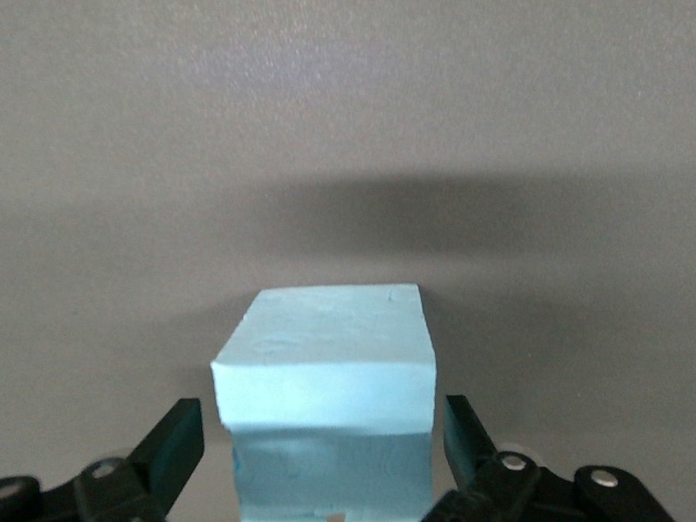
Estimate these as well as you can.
The estimated depth of pixel x=545, y=99 from the camera is 13.9cm.
The distance between the lens and pixel x=477, y=257 is 15.7cm.
The depth of pixel x=193, y=407 is 14.4cm.
Looking through the camera, pixel x=158, y=178 is about 15.3cm away.
